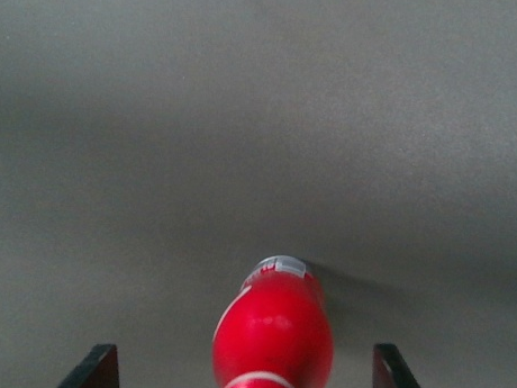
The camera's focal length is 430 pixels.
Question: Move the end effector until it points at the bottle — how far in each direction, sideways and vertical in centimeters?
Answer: 1.1cm right, 0.7cm up

